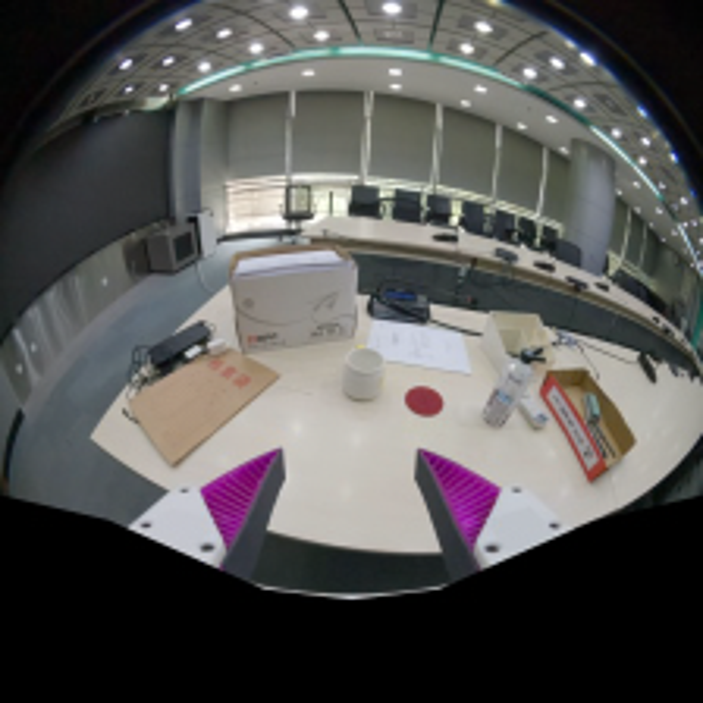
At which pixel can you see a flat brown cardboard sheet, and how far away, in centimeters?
(202,406), 53.7 centimeters

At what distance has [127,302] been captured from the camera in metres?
2.62

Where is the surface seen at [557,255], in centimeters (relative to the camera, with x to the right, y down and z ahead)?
(271.5, -125.5, 271.3)

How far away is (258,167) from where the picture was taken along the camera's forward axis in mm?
4012

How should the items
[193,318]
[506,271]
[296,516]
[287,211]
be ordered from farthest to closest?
1. [287,211]
2. [506,271]
3. [193,318]
4. [296,516]

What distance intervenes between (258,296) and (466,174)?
214.24 inches

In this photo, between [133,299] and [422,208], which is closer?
[133,299]

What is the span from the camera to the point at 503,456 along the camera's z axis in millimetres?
480

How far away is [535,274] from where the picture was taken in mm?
1732

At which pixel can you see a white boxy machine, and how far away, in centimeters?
(296, 299), 65.4 centimeters

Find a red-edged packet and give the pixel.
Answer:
(585,418)

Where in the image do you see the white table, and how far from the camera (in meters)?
(315, 440), 0.506 meters

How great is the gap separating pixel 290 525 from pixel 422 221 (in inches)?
193.21

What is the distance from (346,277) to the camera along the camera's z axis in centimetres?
66.4

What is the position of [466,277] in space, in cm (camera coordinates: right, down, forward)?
(88.8, -56.9, 198.2)

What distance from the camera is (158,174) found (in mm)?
2553

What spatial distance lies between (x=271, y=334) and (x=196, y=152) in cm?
442.0

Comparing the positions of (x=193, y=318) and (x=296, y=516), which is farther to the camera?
(x=193, y=318)

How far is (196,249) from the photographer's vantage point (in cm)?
343.8

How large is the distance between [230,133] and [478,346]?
5576 millimetres

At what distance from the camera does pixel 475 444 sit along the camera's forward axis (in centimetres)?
51.1

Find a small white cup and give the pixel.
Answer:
(365, 375)

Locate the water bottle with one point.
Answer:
(516,384)
